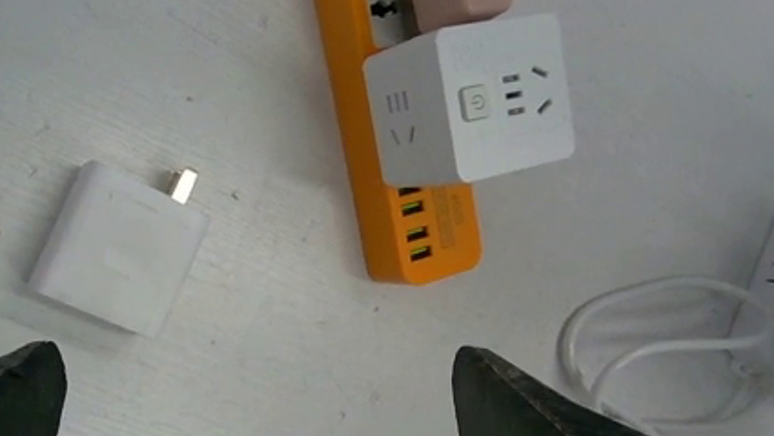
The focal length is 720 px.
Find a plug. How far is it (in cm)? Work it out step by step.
Position in the image: (467, 101)
Edges: (372, 118), (567, 88)
Size in the image = √((567 - 372)² + (118 - 88)²) = 197 px
Actual size ≈ 8.0 cm
Depth = focal length × actual size / size in the image = 720 × 8.0 / 197 = 29.2 cm
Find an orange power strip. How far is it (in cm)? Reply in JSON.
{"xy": [417, 230], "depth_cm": 34.1}
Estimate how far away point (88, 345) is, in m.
0.31
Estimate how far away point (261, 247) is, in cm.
33.8
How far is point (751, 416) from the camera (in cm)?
50.4
